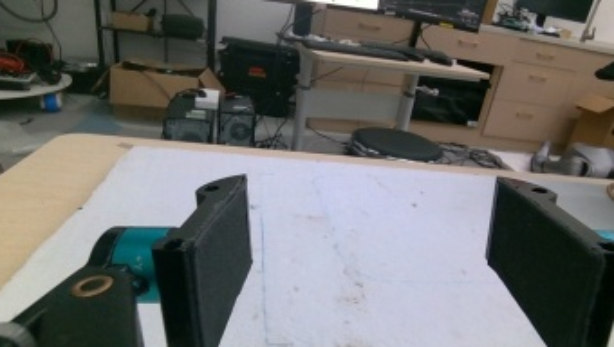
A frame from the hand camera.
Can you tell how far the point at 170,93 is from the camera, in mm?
2369 mm
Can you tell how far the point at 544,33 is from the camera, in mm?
2832 mm
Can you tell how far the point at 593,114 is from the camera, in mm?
2673 mm
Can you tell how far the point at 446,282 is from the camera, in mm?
263 mm
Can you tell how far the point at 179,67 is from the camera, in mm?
2661 mm
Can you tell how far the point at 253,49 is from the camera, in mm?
2713 mm
